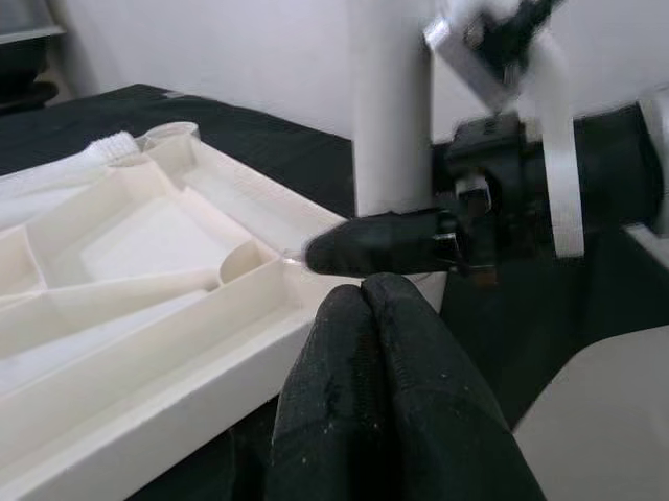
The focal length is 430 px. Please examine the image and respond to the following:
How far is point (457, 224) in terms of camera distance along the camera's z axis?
13.8 cm

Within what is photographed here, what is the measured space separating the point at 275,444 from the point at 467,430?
0.025m

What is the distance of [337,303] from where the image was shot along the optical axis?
8.2 centimetres

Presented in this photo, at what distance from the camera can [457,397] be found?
0.057 metres

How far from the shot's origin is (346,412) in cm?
5.6

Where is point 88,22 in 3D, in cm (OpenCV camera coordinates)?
(-51.1, -47.0, 86.9)

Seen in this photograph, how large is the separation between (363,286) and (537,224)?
69 millimetres

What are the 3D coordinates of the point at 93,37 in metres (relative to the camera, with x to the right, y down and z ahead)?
(-0.508, -0.447, 0.882)

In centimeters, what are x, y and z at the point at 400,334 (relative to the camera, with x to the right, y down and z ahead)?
(1.0, 1.4, 6.9)

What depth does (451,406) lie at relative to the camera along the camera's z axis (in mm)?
56

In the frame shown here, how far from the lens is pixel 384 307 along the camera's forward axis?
0.079m

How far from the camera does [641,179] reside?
124 millimetres

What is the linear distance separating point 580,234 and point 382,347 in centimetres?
9.3

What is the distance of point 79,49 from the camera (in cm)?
94.1

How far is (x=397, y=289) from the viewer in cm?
8.5
